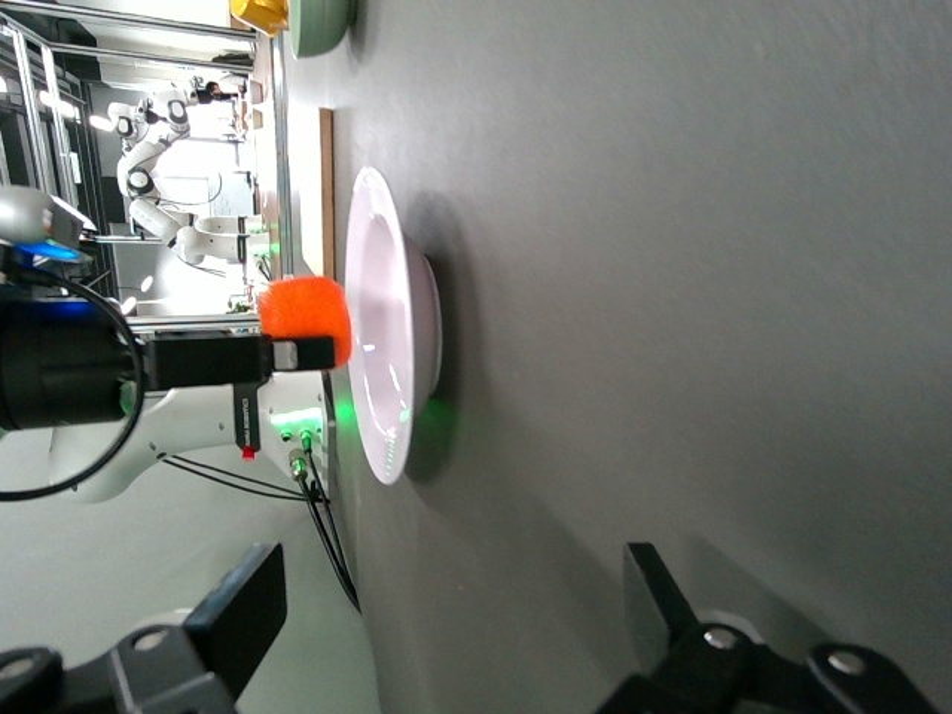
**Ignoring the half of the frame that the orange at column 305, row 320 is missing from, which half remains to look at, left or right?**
left

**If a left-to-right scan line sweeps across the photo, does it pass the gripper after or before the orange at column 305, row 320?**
after

